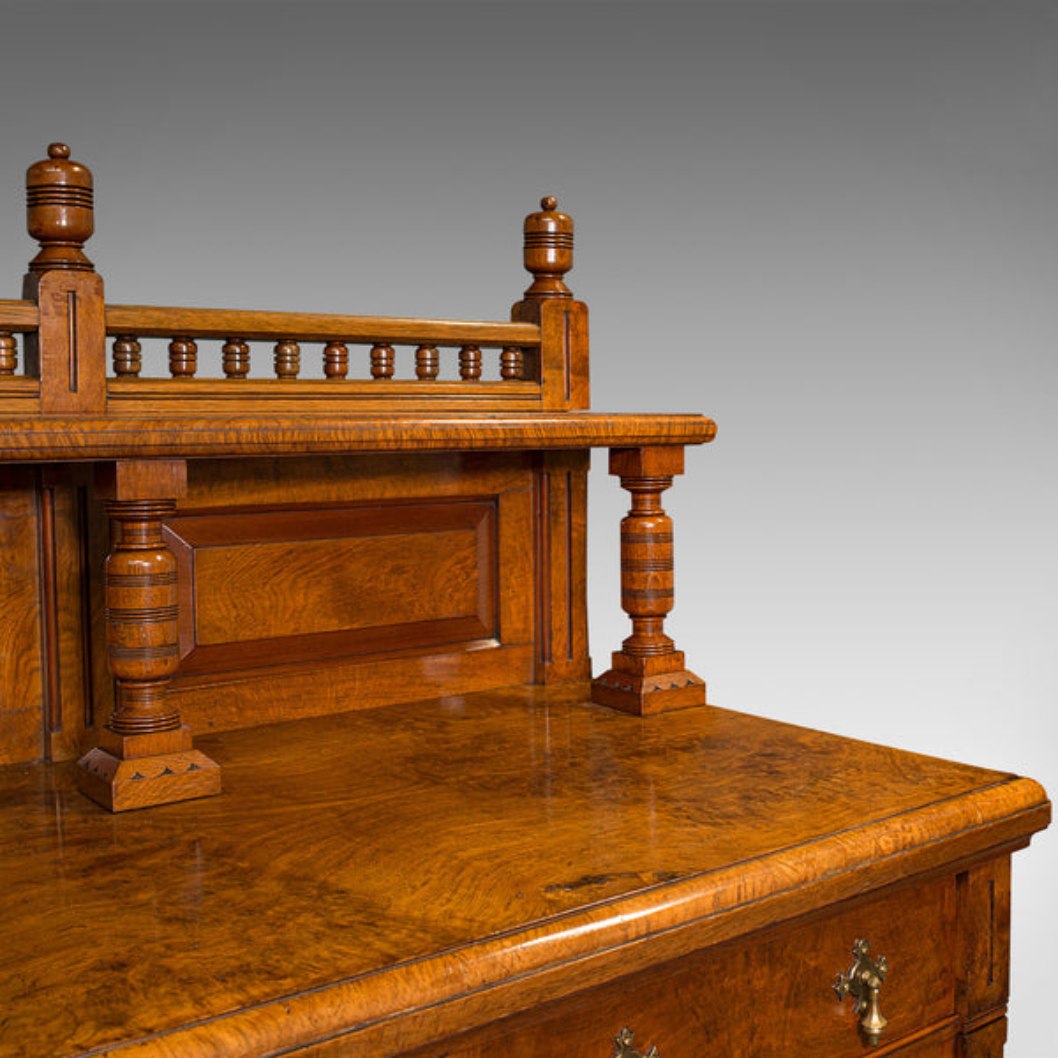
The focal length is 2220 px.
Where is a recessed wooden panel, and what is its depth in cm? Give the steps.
Pixel: (332, 582)
Edge pixels: (184, 596), (494, 565)
Size in pixels = √((494 - 184)² + (596 - 565)²) = 312 px
Real size ≈ 29.5 cm
Depth = focal length × real size / size in pixels = 2220 × 29.5 / 312 = 209.9 cm
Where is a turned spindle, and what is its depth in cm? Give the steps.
Pixel: (648, 595)
Edge pixels: (644, 450), (648, 711)
Size in pixels = √((648 - 644)² + (711 - 450)²) = 261 px
Real size ≈ 25.2 cm
Depth = focal length × real size / size in pixels = 2220 × 25.2 / 261 = 214.3 cm
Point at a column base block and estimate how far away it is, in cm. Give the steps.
Pixel: (147, 778)
Edge pixels: (78, 780), (219, 776)
Size in pixels = √((219 - 78)² + (780 - 776)²) = 141 px
Real size ≈ 11.5 cm
Depth = focal length × real size / size in pixels = 2220 × 11.5 / 141 = 181.1 cm
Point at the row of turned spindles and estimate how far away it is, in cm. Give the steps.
Pixel: (332, 360)
Edge pixels: (113, 357), (522, 364)
Size in pixels = √((522 - 113)² + (364 - 357)²) = 409 px
Real size ≈ 37.7 cm
Depth = focal length × real size / size in pixels = 2220 × 37.7 / 409 = 204.6 cm
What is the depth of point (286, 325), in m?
2.026
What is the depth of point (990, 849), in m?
1.846
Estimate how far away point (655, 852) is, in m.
1.681
